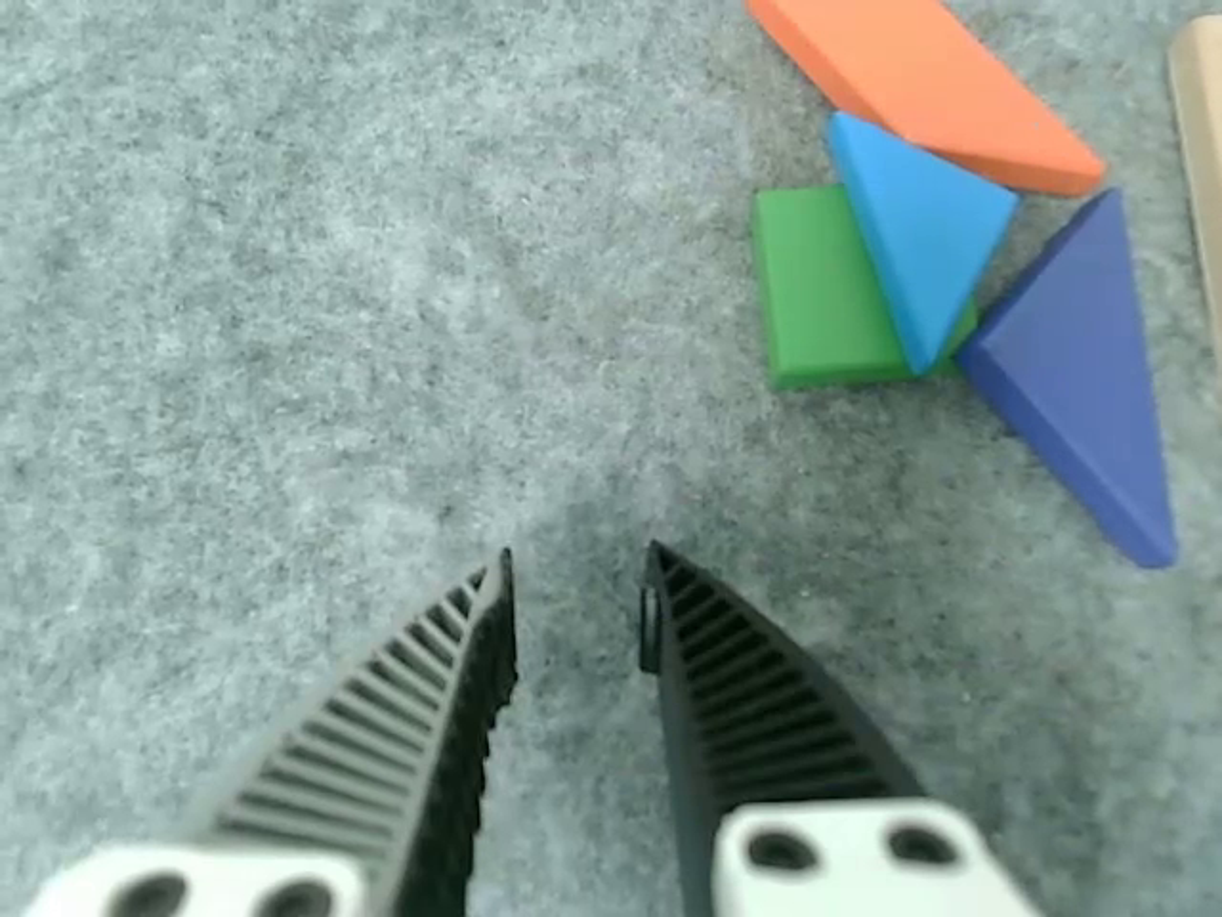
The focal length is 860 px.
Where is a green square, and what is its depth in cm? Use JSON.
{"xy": [821, 289], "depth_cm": 14.3}
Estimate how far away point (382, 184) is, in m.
0.164
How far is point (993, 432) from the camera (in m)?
0.147
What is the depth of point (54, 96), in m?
0.174
